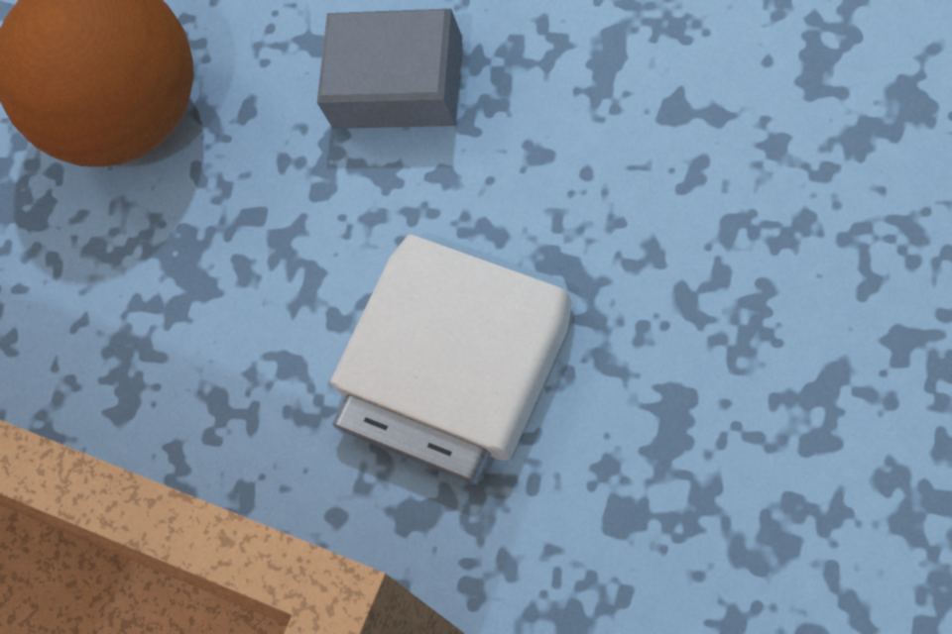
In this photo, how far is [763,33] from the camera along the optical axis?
34.1cm

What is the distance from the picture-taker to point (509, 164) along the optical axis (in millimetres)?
342

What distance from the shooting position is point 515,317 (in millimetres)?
318

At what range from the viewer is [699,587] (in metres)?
0.303

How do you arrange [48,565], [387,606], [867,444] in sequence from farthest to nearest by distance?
[48,565], [867,444], [387,606]

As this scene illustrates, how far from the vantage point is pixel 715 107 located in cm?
33.7

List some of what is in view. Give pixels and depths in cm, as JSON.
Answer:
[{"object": "block", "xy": [390, 68], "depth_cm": 33.8}]

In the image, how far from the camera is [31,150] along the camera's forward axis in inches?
14.42

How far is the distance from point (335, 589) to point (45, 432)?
126 mm

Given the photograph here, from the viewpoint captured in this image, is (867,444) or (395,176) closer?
(867,444)

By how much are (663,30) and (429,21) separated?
5.2 cm

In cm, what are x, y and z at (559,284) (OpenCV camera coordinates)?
(1.8, -0.7, 33.0)

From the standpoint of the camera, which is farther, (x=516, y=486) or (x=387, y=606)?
(x=516, y=486)

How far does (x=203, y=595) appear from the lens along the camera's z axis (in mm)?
319

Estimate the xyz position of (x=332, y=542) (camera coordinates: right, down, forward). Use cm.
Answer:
(-2.9, 4.6, 32.0)

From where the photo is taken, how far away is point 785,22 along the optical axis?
0.341 m

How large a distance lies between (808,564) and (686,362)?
0.047 metres
